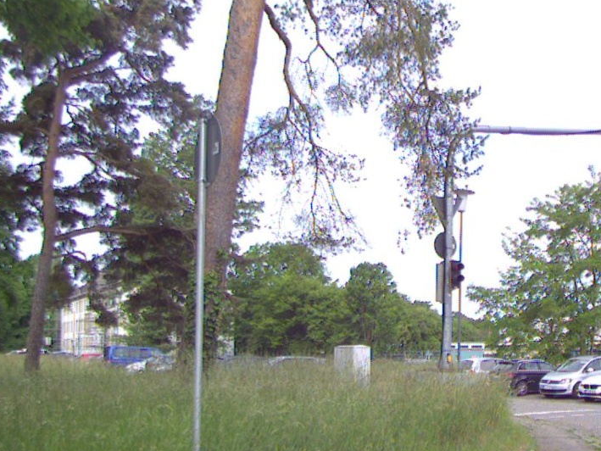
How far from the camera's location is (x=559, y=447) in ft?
41.9

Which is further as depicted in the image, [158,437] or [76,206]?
[76,206]

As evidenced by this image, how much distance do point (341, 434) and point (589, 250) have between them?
1305 inches

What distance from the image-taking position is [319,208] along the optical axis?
53.1 feet

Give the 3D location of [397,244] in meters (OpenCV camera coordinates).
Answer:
(1.71, 0.32, 14.72)

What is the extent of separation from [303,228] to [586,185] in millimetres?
27412

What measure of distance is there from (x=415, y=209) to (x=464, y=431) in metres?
3.88

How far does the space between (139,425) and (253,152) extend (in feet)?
27.7

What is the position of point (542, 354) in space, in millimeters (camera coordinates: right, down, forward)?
(11631, 5875, 38698)

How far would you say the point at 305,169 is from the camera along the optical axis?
15.9 meters

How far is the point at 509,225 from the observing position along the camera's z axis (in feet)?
138

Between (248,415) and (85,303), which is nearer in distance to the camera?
(248,415)

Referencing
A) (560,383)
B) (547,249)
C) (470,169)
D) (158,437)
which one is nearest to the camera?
(158,437)

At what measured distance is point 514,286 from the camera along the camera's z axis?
39274 millimetres

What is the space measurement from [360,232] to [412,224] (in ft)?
3.26

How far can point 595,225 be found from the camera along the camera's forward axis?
39.0 metres

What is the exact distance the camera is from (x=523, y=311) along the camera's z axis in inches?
1593

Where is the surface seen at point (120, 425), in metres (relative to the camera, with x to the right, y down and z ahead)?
(-1.70, 1.84, 8.00)

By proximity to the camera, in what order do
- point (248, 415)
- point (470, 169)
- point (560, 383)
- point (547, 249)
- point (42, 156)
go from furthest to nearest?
point (547, 249) > point (560, 383) > point (42, 156) > point (470, 169) > point (248, 415)

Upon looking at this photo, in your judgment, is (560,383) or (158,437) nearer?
(158,437)

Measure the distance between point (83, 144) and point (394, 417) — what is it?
24.2 m

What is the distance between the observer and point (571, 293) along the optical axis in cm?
4135

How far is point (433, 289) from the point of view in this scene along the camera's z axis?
18755 mm
